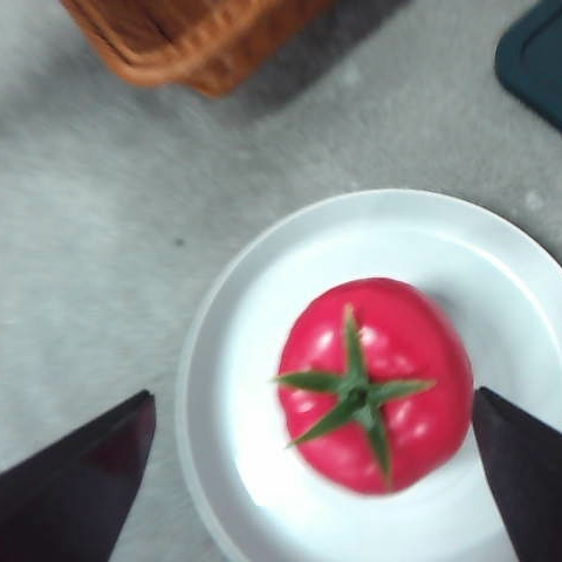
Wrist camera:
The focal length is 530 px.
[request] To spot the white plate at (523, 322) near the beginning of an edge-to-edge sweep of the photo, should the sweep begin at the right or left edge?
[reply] right
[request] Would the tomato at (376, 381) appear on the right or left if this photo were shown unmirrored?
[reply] right
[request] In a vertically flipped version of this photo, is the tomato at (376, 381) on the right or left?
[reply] right
